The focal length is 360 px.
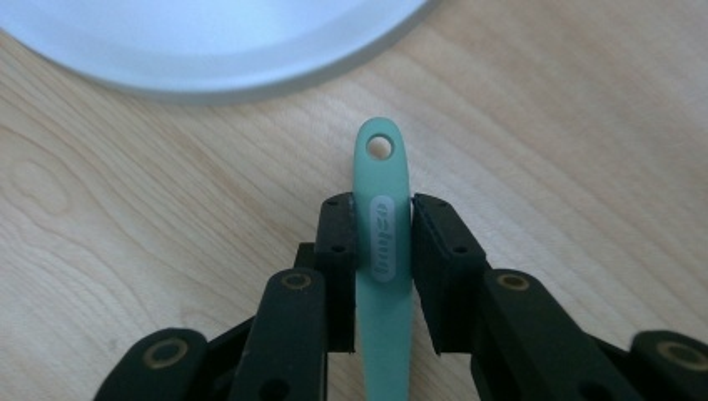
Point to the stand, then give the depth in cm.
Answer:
(209,50), 11.6 cm

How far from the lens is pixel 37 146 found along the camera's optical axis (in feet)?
0.407

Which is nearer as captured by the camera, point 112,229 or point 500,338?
point 500,338

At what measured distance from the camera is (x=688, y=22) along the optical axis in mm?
124

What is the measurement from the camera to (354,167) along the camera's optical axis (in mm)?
98

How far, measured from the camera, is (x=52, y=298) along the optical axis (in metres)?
0.123

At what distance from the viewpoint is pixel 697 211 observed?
12.2 centimetres

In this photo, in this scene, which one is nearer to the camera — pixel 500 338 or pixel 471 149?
pixel 500 338

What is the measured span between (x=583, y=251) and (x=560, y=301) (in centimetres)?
1.9

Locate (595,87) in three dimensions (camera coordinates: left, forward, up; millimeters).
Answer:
(-83, 123, 39)

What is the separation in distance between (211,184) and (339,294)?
2.77 inches

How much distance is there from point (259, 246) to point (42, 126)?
86 millimetres

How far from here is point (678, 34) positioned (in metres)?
0.124

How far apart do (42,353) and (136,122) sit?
85 mm

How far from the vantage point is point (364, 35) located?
0.375 feet

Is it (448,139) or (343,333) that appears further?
(448,139)

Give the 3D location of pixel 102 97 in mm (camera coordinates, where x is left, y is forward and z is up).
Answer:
(87, 125, 36)

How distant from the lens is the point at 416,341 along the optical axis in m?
0.112
